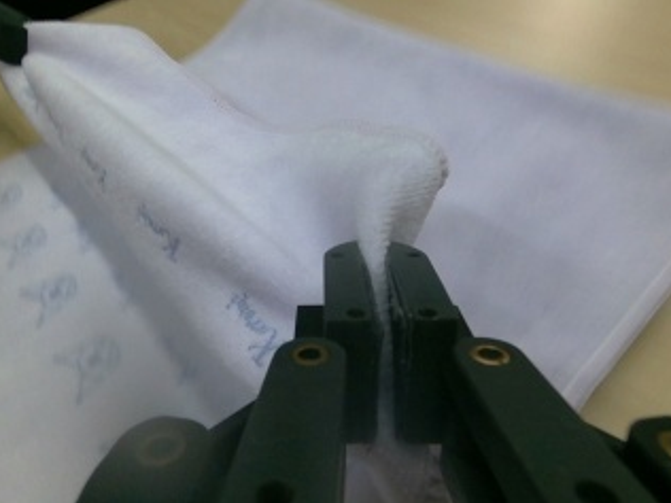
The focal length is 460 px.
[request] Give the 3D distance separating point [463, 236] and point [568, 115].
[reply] around 11.5 centimetres
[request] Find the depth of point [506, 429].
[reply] around 5.4 centimetres
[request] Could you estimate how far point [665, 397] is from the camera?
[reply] around 16.7 centimetres
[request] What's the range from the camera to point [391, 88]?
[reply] around 32.0 centimetres
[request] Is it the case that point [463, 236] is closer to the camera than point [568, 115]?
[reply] yes
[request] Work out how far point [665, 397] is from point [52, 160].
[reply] around 36.4 centimetres
